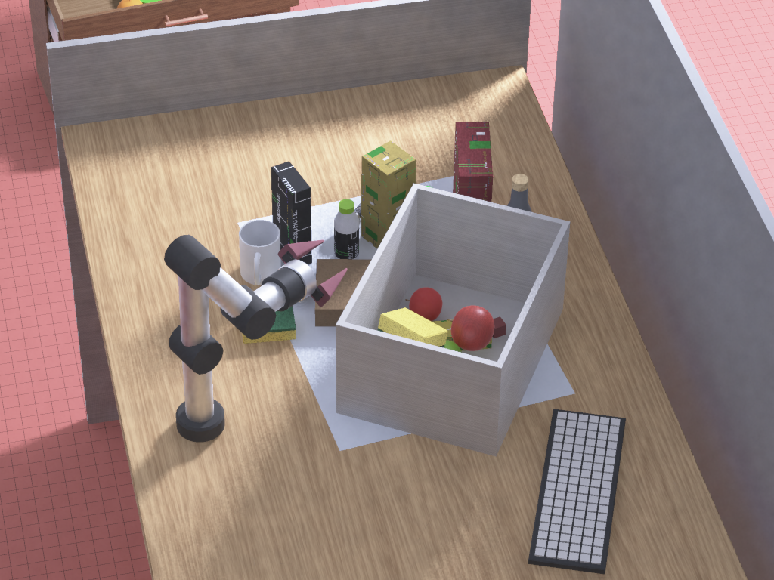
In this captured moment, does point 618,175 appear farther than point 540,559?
Yes

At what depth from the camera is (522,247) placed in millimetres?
4379

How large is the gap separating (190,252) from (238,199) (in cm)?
75.3

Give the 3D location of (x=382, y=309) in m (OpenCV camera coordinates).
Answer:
(-0.009, 0.035, 4.343)

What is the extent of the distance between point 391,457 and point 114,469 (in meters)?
1.311

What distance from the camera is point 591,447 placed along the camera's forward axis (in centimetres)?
418.3

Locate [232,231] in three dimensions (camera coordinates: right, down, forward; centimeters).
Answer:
(-29.9, -11.3, 461.3)

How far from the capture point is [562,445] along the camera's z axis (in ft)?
13.744

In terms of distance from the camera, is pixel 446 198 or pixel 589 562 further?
pixel 446 198

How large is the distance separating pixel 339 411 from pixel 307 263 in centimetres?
39.8

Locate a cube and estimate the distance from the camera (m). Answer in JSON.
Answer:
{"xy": [499, 328], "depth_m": 4.387}

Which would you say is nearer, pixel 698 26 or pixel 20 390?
pixel 20 390

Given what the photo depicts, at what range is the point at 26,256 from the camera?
19.183 ft

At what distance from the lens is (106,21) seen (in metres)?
5.800

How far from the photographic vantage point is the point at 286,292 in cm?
407.7

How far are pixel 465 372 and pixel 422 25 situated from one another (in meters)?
1.051

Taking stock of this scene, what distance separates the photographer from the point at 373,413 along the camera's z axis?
13.866ft

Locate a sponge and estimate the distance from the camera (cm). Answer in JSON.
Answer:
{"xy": [412, 327], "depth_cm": 416.0}

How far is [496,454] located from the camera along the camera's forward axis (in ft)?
13.746
